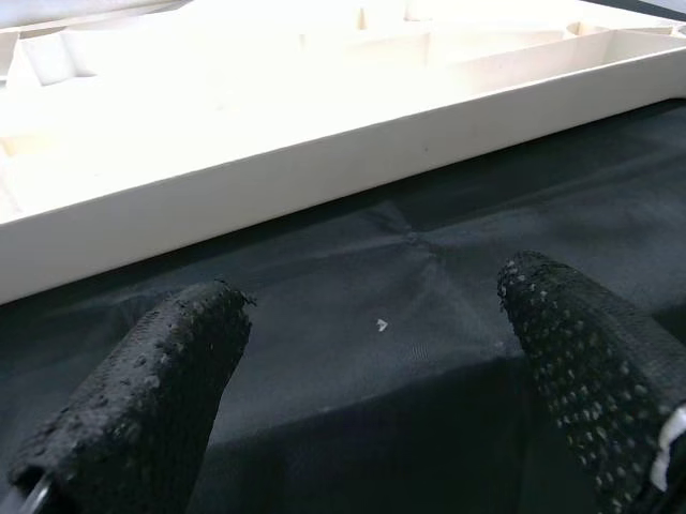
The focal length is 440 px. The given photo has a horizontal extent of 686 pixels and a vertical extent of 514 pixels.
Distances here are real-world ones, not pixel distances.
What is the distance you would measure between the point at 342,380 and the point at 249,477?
38mm

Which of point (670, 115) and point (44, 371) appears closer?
point (44, 371)

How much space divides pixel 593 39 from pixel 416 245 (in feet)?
0.678

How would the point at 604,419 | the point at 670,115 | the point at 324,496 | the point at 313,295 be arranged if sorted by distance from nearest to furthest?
the point at 604,419
the point at 324,496
the point at 313,295
the point at 670,115

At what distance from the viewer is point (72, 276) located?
16.1 cm

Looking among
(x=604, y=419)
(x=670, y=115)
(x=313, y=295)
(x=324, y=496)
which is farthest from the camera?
(x=670, y=115)

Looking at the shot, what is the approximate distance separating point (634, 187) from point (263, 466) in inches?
8.01

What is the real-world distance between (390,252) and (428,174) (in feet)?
0.201

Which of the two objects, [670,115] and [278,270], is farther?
[670,115]

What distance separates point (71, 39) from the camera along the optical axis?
328 mm

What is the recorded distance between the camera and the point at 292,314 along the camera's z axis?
0.157m

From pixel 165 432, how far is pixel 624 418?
6.7cm

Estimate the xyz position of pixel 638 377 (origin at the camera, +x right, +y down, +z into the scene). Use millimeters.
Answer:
(41, 17, 62)

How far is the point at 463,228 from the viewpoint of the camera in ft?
0.622

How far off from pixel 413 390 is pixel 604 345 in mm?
75

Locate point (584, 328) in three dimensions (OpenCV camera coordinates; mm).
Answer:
(39, 11, 73)

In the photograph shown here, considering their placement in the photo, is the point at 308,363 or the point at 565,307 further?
the point at 308,363

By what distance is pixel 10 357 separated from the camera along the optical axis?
5.74 inches

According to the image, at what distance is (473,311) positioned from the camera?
155 mm

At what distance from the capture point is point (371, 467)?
0.128 metres

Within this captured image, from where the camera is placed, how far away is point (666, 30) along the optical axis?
272 millimetres

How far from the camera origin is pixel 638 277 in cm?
16.4

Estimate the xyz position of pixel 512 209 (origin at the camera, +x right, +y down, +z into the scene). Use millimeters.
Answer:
(75, -23, 199)
